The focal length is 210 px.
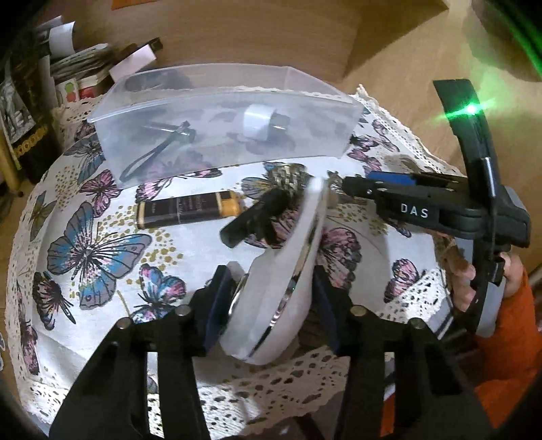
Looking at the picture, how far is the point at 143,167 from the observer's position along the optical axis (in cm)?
14.5

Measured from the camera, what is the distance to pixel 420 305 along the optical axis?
124mm

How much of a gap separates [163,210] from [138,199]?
0.035m

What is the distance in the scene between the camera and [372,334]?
2.38 inches

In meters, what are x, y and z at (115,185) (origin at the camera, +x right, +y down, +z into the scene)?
(-0.140, -0.030, 0.148)

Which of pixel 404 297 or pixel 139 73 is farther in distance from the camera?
pixel 139 73

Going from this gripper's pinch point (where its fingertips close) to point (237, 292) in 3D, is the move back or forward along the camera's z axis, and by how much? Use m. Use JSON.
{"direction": "back", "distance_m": 0.034}

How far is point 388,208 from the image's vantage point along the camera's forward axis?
0.128m

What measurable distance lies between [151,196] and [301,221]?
0.399ft

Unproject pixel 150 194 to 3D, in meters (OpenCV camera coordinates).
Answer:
(-0.100, -0.020, 0.151)

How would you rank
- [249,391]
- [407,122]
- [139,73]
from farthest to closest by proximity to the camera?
[407,122] → [139,73] → [249,391]

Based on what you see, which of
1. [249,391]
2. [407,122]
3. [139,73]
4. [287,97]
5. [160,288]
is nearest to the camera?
[249,391]

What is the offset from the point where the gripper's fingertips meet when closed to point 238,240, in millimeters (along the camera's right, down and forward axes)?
(-21, -20, 6)

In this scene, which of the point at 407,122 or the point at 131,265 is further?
the point at 407,122

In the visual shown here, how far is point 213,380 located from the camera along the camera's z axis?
81mm

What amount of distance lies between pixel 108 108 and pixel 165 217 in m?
0.117

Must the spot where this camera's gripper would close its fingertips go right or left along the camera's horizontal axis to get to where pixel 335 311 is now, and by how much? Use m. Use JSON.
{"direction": "right", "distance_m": 0.027}

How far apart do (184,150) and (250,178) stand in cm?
6.5

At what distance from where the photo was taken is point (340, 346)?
6.1cm

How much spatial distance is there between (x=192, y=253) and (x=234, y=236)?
0.030 m

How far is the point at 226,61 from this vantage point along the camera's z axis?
12.16 inches

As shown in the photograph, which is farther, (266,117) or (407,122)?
(407,122)

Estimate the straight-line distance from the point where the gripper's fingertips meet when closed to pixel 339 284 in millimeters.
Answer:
49

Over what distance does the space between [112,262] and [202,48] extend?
1.237 ft

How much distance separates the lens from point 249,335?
0.265 ft

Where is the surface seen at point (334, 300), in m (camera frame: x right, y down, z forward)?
(0.028, 0.036, 0.084)

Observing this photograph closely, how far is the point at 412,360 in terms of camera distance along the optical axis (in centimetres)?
4.6
